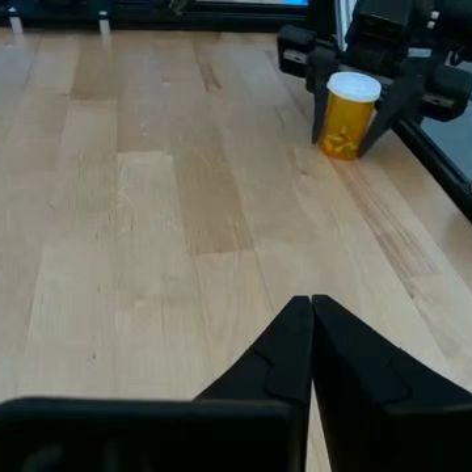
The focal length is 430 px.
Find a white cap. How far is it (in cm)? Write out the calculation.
Location: (357, 87)
Edge pixels: (328, 87), (380, 87)
Size in the image = 380 - 328 = 52 px
True size ≈ 4.5 cm
Depth = focal length * true size / size in the image = 430 * 4.5 / 52 = 37.2 cm
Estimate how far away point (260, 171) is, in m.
0.371
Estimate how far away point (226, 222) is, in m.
0.318
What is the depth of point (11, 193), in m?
0.316
